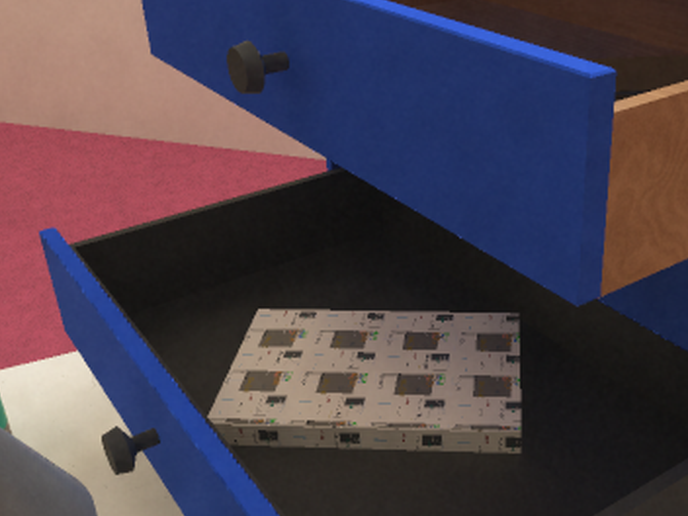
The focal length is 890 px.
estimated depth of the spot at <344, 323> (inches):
26
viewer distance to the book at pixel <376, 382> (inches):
24
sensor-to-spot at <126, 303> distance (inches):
29
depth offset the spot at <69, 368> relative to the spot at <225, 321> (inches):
7
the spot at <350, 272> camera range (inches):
31
